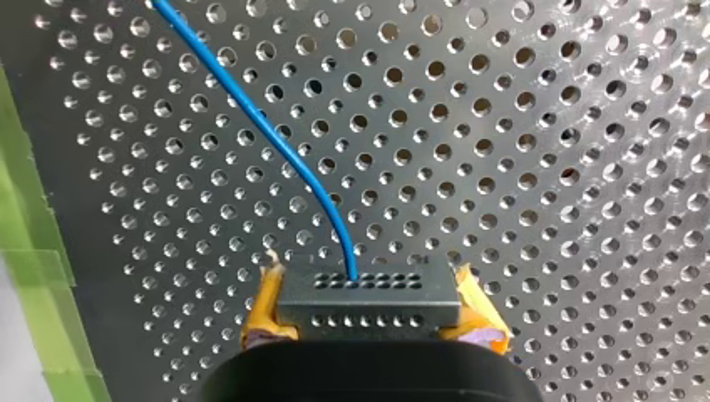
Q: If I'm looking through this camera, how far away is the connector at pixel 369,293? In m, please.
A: 0.114m or so.
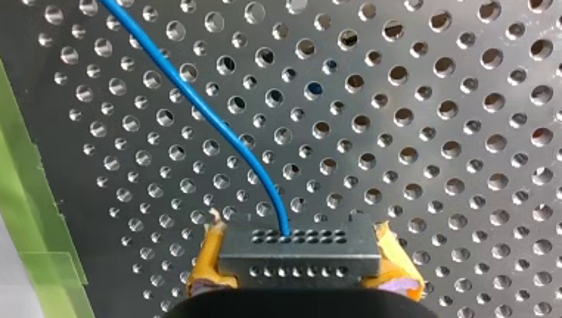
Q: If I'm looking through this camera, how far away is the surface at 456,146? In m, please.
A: 0.220m or so.
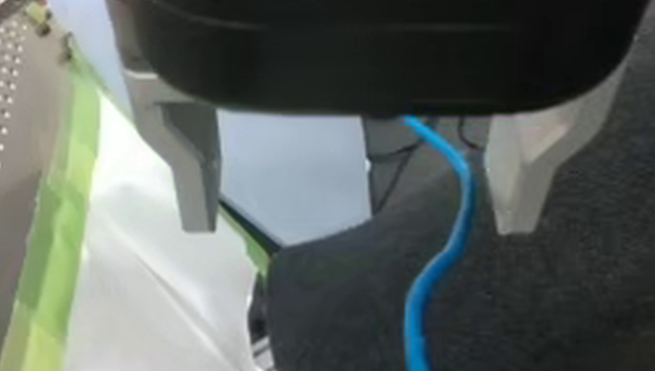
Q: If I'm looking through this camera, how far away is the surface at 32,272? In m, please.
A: 0.461m or so.
